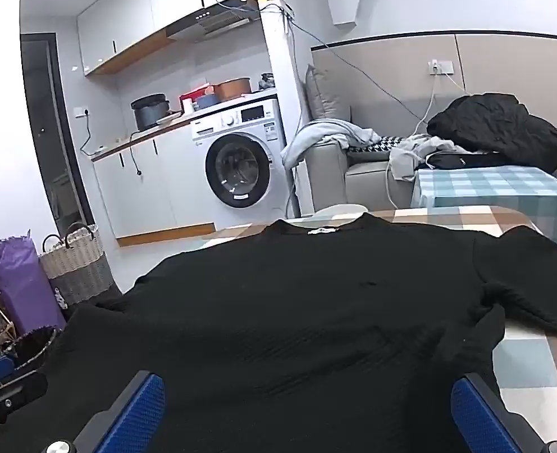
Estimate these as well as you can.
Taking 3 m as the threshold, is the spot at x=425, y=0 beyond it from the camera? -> No.
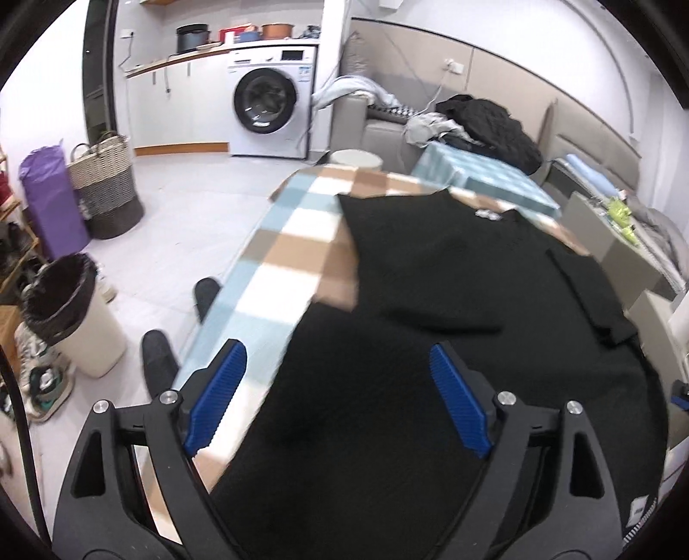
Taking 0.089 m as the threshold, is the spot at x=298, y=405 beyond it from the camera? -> Yes.
